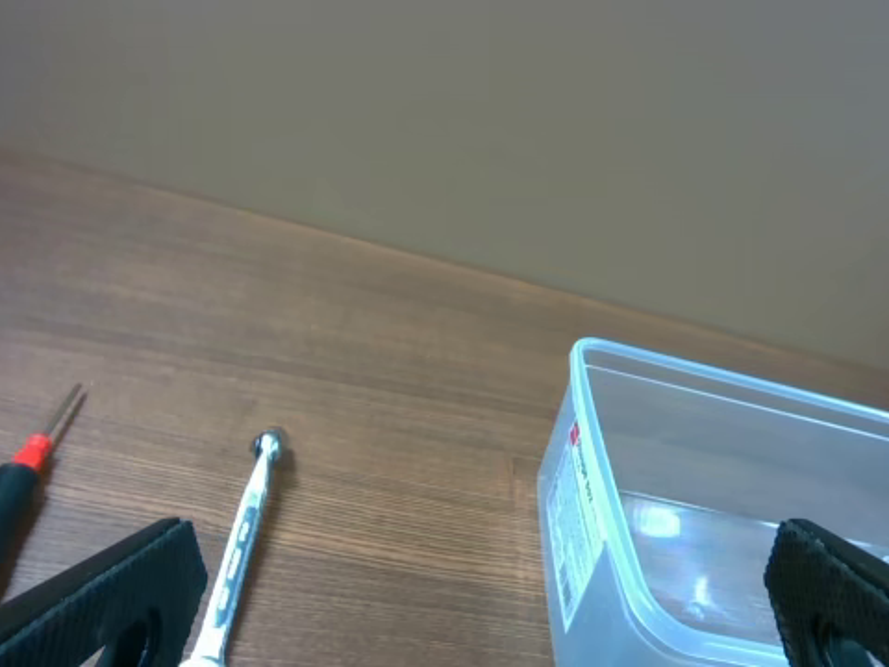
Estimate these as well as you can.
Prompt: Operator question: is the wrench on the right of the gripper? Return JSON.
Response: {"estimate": false}

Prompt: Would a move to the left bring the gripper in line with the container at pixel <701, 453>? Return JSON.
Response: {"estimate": false}

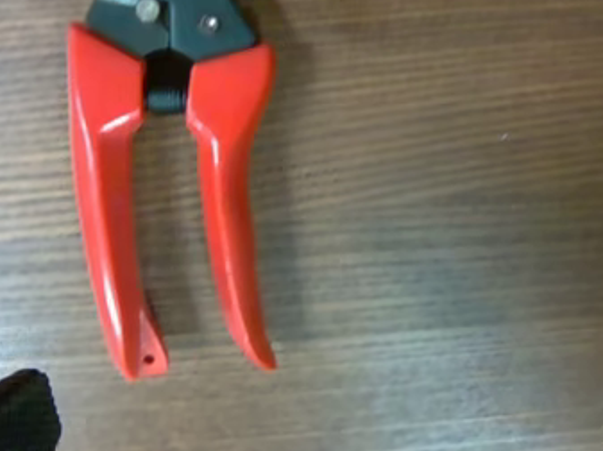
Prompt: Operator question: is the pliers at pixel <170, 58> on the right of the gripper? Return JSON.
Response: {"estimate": false}

